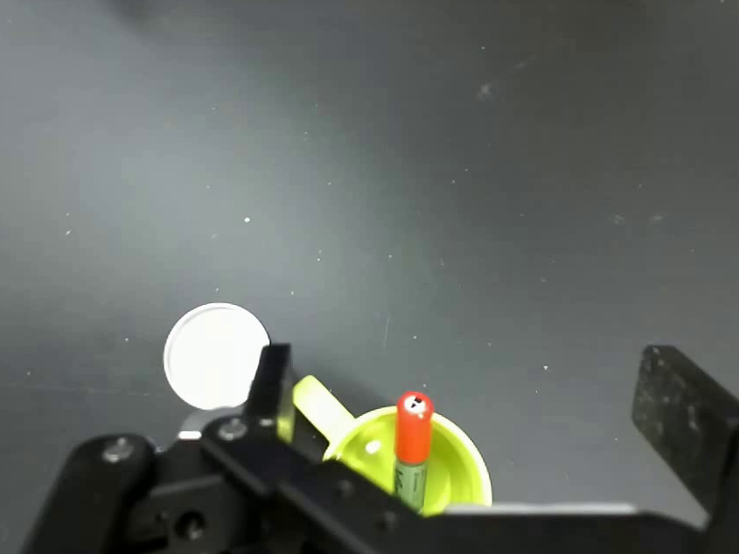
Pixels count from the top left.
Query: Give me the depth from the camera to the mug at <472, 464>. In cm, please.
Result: Roughly 31.3 centimeters from the viewpoint.
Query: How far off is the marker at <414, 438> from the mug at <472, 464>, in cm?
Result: 3.8 centimeters or so.
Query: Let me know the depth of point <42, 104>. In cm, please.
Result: The camera is 44.8 centimeters from point <42, 104>.
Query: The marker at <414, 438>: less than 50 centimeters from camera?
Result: Yep
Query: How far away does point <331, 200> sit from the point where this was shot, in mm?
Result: Estimated at 441 millimeters.
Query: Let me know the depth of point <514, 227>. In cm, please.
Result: Somewhere near 44.3 centimeters.
